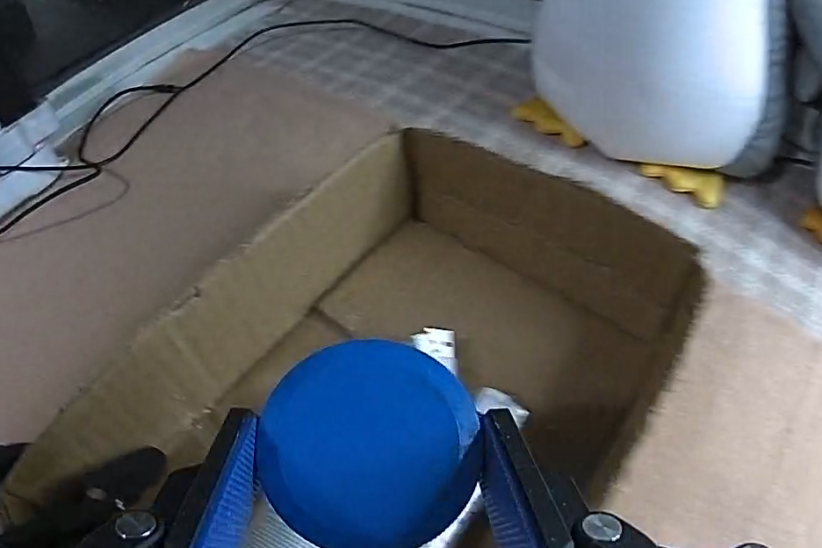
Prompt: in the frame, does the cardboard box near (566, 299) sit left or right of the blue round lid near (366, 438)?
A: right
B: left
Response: A

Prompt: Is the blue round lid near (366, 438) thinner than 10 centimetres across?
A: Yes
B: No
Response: A

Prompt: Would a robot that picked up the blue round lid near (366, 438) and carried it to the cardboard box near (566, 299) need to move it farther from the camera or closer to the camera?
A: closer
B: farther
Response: B

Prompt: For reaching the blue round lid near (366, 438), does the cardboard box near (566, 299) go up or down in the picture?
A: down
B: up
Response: A

